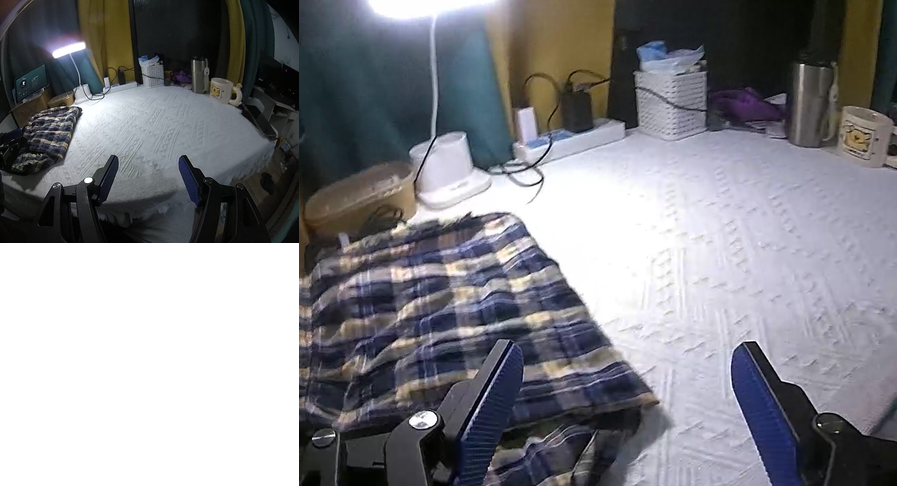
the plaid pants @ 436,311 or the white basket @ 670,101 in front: the plaid pants
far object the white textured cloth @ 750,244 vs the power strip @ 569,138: the power strip
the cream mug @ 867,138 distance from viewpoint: 46.3 centimeters
